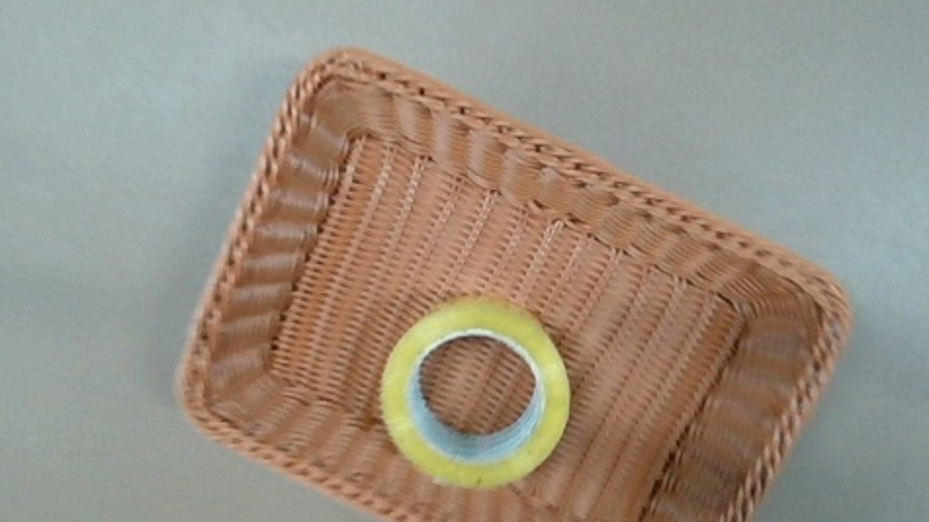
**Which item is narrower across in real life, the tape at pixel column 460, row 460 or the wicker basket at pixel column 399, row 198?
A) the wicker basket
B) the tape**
B)

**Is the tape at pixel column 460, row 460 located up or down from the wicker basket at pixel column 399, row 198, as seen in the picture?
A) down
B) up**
A)

